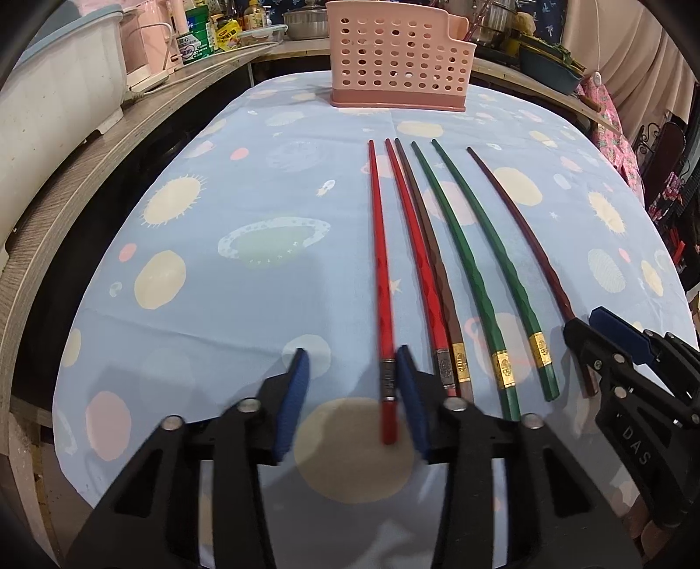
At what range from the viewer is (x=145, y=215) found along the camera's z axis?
19.0cm

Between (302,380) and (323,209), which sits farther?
(323,209)

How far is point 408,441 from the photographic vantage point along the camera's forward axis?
0.106m

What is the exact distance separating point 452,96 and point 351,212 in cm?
26.3

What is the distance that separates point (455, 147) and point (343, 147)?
112 mm

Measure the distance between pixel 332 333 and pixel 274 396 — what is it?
56 millimetres

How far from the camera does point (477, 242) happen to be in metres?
0.165

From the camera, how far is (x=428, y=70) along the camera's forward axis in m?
0.245

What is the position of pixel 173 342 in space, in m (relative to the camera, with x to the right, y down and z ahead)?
(-0.104, 0.035, 0.130)

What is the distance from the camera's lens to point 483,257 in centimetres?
15.9

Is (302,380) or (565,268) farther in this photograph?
(565,268)

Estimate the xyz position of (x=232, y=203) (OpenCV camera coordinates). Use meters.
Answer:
(-0.093, -0.063, 0.190)

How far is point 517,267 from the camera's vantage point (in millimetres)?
155

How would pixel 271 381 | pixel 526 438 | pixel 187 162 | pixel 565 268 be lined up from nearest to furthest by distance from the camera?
pixel 526 438 < pixel 271 381 < pixel 565 268 < pixel 187 162

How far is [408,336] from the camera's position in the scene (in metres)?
0.133

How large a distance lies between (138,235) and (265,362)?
170 millimetres

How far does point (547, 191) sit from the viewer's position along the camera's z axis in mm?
202
